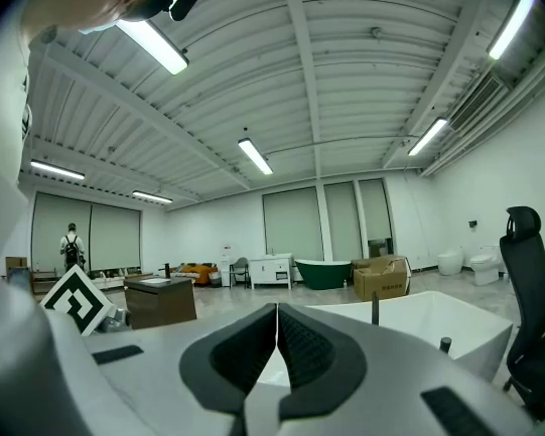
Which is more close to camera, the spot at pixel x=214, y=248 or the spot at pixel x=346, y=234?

spot at pixel x=346, y=234

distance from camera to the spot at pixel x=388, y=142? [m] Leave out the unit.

2.66

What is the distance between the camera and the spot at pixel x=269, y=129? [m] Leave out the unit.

2.39

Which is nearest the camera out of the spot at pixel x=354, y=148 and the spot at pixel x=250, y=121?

spot at pixel x=250, y=121

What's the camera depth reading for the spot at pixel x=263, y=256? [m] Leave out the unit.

3.99

